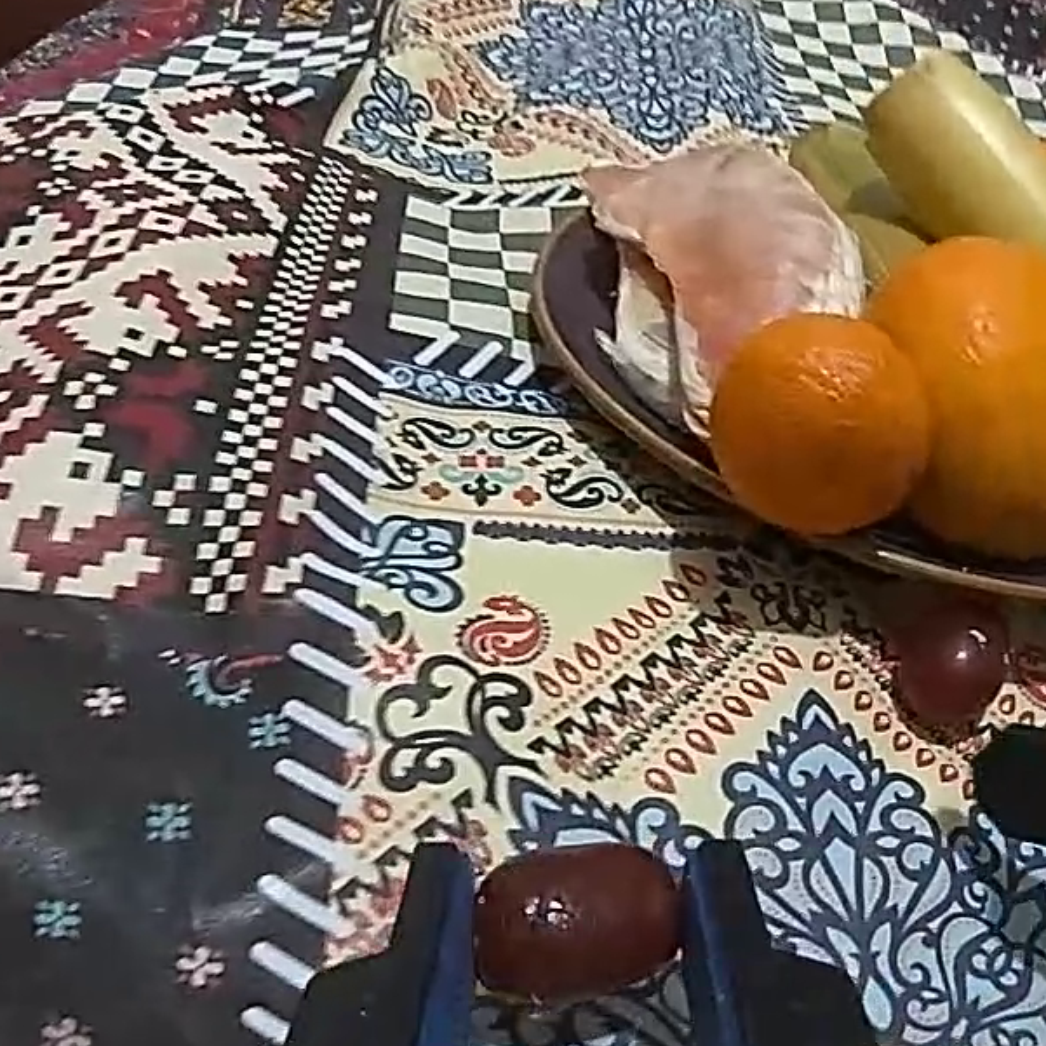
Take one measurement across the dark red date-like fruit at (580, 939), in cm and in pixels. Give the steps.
Real span: about 1.8 cm
Opposite edges: (568, 847), (588, 999)
Apparent span = sqrt((588 - 568)^2 + (999 - 847)^2) = 153 px
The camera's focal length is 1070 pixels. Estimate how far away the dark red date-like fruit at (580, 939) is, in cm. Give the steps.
Depth = focal length * real span / apparent span = 1070 * 1.8 / 153 = 12.6 cm
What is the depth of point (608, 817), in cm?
16.1
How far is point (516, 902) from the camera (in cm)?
12.1
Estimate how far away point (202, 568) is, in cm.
17.1
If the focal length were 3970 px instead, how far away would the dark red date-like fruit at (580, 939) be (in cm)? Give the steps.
Depth = focal length * real span / apparent span = 3970 * 1.8 / 153 = 46.7 cm
